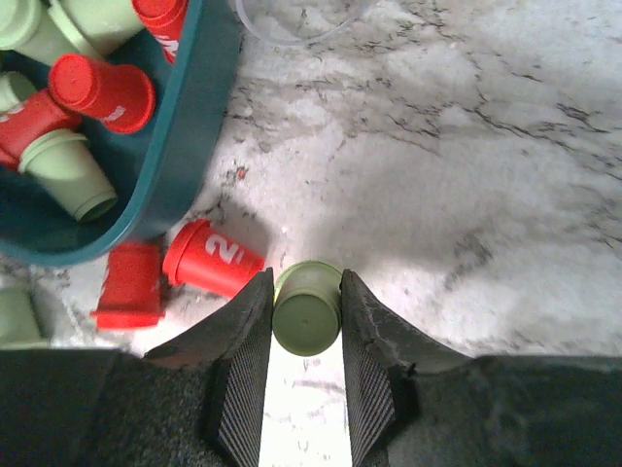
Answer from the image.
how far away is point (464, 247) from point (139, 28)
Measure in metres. 0.205 metres
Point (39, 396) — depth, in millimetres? 32 millimetres
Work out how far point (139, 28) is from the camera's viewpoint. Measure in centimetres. 20.4 centimetres
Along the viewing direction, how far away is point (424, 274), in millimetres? 188 millimetres
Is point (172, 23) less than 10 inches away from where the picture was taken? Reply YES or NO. YES
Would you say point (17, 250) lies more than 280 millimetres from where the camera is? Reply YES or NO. NO
